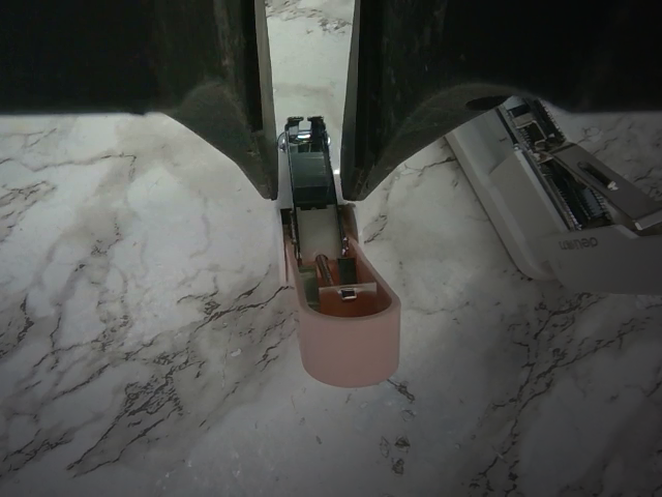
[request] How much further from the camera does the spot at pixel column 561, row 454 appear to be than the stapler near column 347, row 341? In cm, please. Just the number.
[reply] 6.6
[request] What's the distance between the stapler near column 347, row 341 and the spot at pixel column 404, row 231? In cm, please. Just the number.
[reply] 8.9
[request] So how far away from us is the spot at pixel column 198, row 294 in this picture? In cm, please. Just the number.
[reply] 15.5
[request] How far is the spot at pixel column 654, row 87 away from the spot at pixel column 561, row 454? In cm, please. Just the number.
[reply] 15.3
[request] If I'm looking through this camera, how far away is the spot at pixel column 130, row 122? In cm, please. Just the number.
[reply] 17.1
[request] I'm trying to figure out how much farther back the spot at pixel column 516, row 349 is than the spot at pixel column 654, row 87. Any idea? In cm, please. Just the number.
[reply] 12.8
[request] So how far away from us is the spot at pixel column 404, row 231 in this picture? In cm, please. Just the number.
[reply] 17.1
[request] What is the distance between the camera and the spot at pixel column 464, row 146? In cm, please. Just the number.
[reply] 17.4
